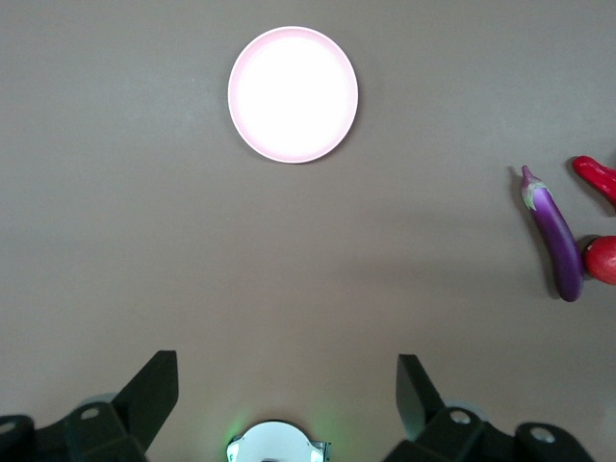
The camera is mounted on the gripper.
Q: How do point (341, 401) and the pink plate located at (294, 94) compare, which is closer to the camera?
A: the pink plate located at (294, 94)
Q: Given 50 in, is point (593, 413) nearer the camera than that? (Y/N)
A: Y
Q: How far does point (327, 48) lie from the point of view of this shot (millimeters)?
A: ~556 mm
